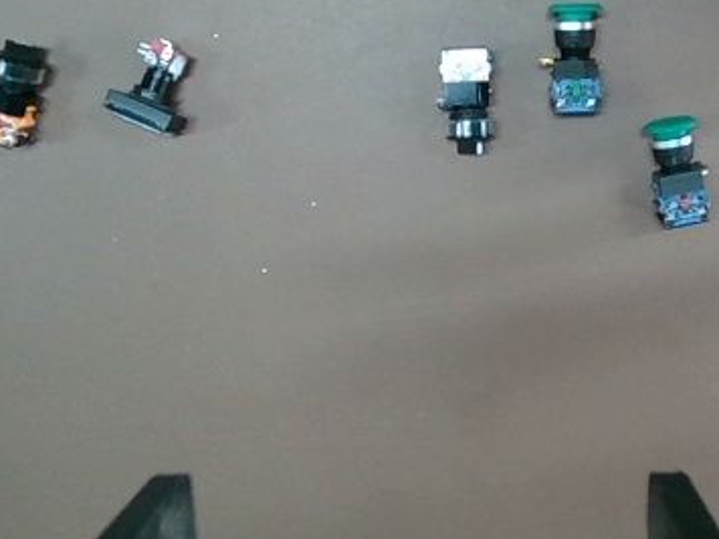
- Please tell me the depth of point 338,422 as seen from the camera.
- Roughly 65.6 centimeters.
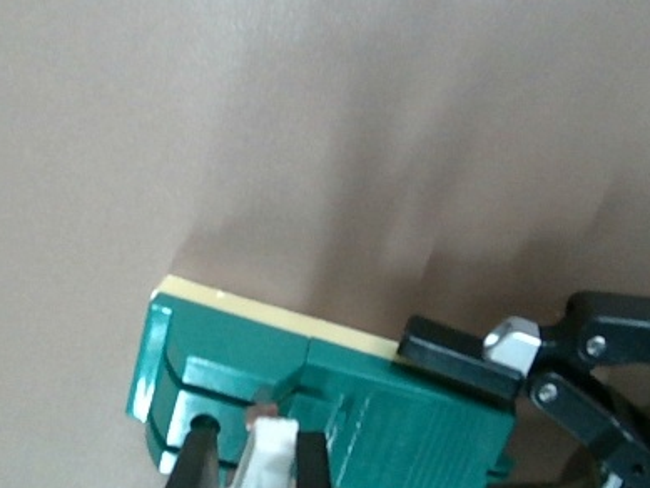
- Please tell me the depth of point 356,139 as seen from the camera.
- Roughly 20.4 centimeters.
